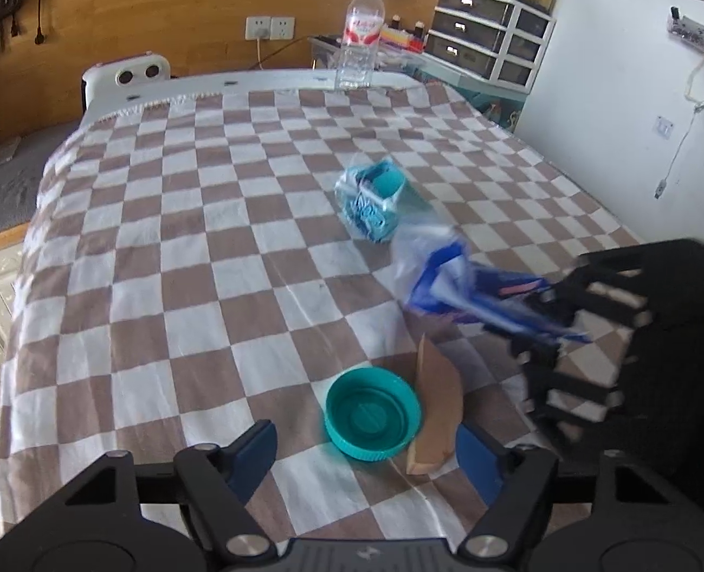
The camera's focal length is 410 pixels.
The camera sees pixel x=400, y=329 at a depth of 25.8 cm.
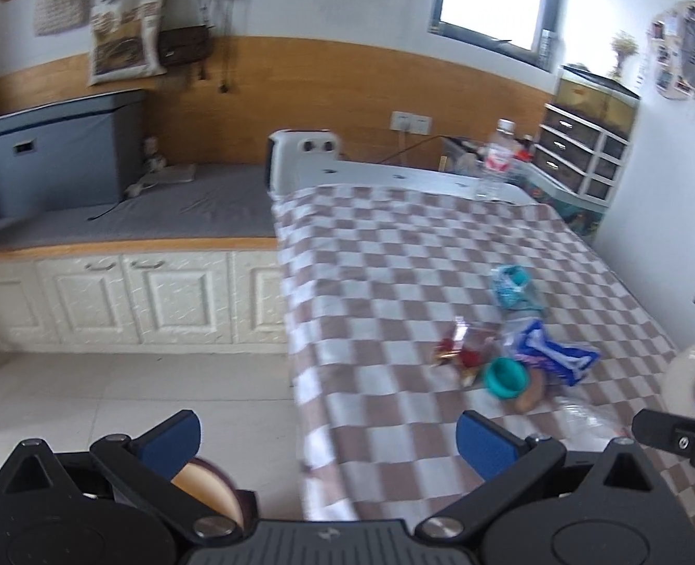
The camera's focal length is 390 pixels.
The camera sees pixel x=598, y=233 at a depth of 134.6 cm.
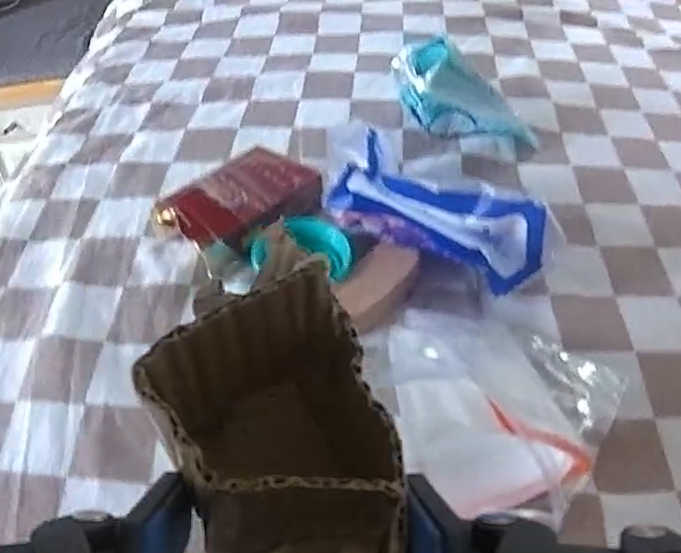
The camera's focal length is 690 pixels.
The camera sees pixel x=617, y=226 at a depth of 38.7 cm.
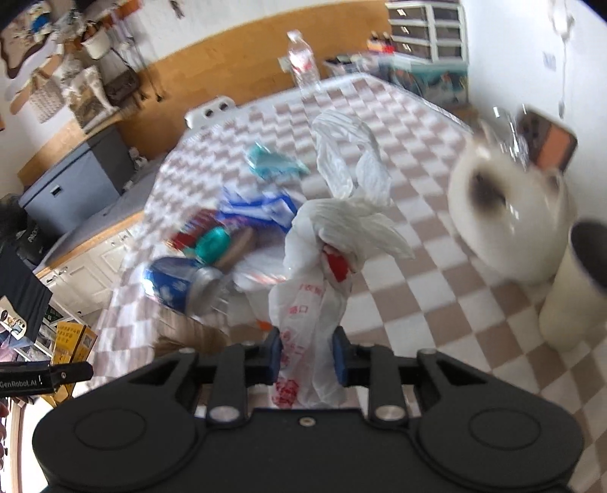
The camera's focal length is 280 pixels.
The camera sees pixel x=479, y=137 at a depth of 23.7 cm.
